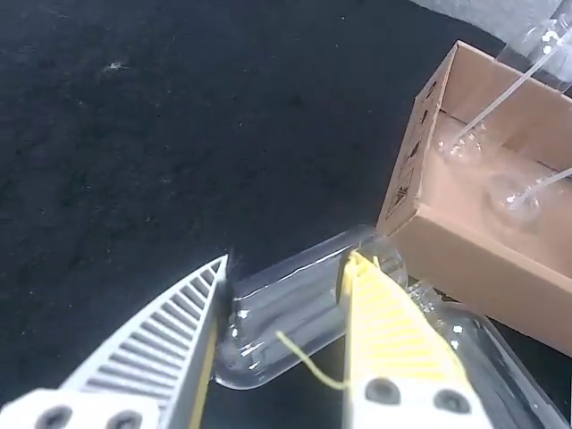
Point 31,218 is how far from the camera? 0.192 m.
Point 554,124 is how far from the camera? 0.280 m.
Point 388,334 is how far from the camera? 0.097 m.
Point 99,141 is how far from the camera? 0.222 m.
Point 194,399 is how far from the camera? 0.088 m.
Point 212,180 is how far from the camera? 0.227 m.
